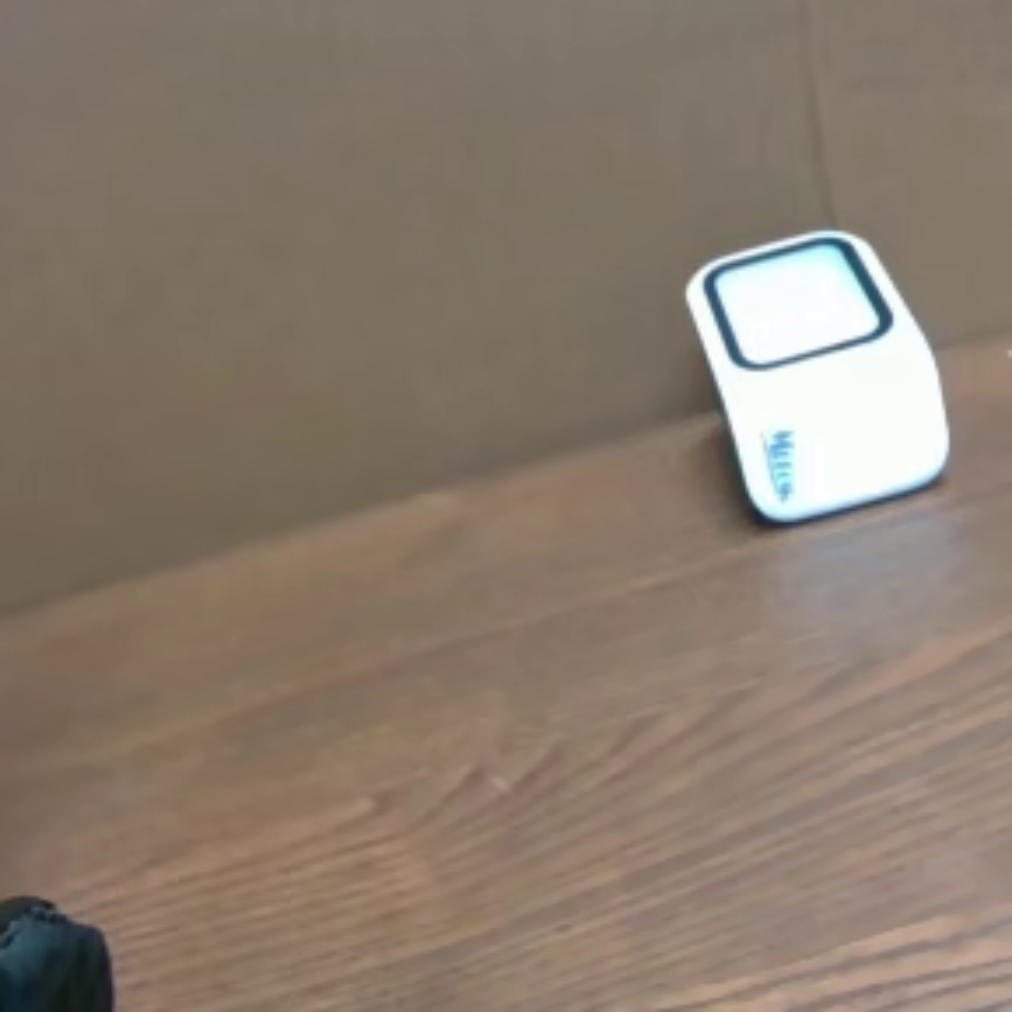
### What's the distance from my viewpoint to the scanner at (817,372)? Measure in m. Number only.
0.476

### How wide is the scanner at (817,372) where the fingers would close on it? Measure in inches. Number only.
3.5

